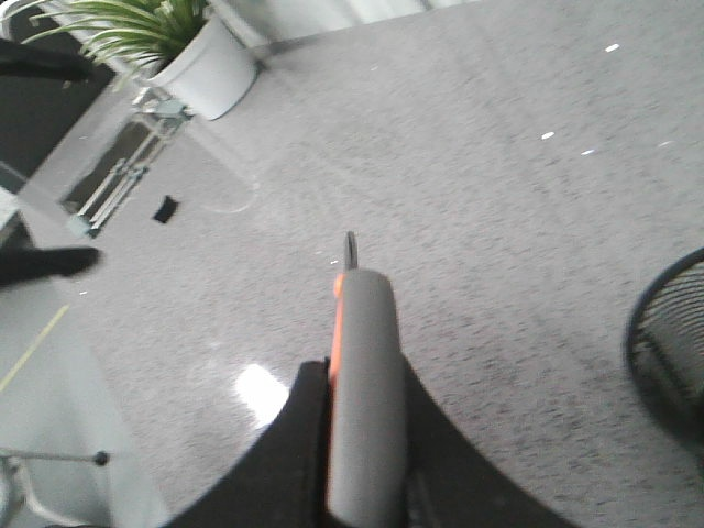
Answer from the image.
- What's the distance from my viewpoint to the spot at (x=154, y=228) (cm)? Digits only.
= 89.8
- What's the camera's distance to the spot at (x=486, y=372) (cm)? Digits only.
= 35.3
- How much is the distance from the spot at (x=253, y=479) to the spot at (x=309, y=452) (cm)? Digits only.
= 0.9
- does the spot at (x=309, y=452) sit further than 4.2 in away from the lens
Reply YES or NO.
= NO
